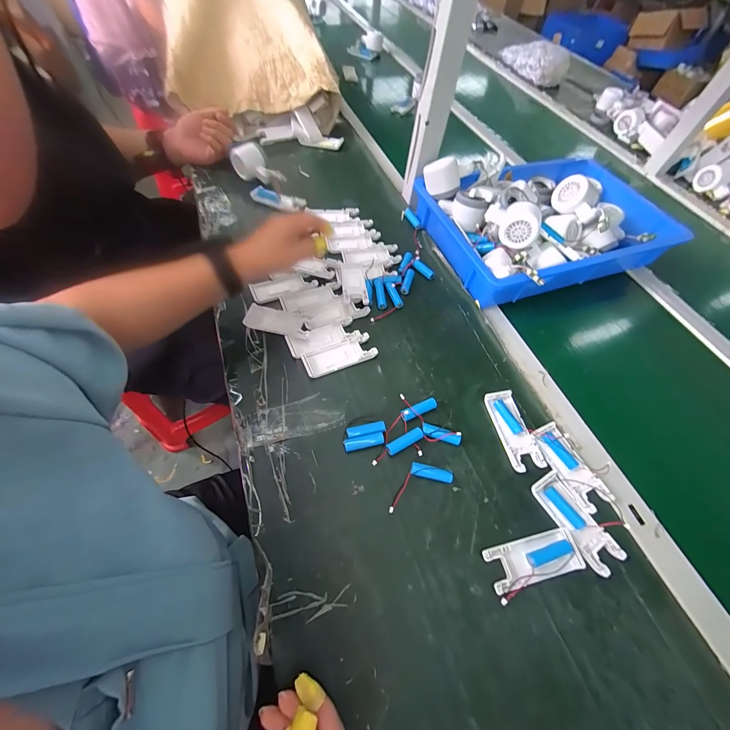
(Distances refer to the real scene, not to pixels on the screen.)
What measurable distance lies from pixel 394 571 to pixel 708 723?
30.0 centimetres

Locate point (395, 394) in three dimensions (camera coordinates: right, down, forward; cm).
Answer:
(4.2, 4.1, 43.7)

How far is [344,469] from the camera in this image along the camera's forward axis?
1.245 ft

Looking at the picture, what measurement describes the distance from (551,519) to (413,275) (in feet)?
1.32

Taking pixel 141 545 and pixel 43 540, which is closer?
pixel 43 540

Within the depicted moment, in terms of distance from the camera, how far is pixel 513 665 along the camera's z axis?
0.967ft

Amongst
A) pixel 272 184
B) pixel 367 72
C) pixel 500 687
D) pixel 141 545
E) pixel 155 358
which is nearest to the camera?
pixel 141 545

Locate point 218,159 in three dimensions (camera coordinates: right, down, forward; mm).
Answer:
(-311, -436, 665)

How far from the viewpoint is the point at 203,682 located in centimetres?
24.1

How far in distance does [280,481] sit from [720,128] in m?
1.29

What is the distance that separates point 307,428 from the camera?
40.3 centimetres

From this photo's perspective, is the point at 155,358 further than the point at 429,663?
Yes

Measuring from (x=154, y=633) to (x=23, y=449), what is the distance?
0.15m

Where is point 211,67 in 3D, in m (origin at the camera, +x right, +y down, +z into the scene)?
(-0.339, -0.659, 0.692)

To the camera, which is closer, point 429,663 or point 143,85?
point 429,663

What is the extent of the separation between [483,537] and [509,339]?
29.1 cm

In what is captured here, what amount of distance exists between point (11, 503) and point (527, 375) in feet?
1.74

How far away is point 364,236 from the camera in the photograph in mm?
591

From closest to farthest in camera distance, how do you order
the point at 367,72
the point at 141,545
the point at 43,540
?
1. the point at 43,540
2. the point at 141,545
3. the point at 367,72

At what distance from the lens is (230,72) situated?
0.70 meters

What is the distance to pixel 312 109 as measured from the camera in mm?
747

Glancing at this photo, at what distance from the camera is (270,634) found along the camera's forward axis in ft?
0.97

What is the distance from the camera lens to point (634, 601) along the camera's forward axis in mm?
329
